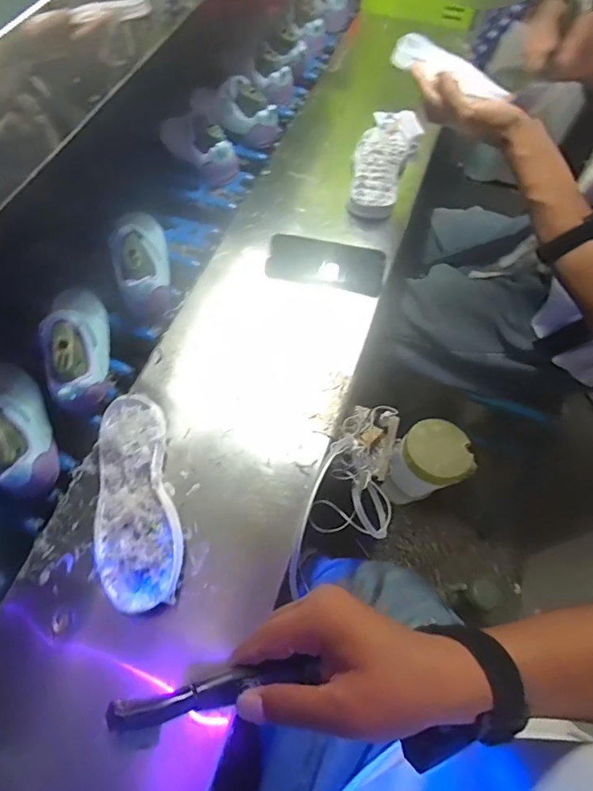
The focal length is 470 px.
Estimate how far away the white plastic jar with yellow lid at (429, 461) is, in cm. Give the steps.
Endpoints: (382, 485), (471, 445)
Physical span ≈ 11.9 cm
Span in pixels = √((471 - 382)² + (485 - 445)²) = 98 px
Depth = focal length × physical span / span in pixels = 470 × 11.9 / 98 = 57.1 cm
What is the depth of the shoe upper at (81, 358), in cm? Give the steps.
Endpoints: (71, 288), (81, 413)
Physical span ≈ 15.5 cm
Span in pixels = √((81 - 71)² + (413 - 288)²) = 125 px
Depth = focal length × physical span / span in pixels = 470 × 15.5 / 125 = 58.3 cm
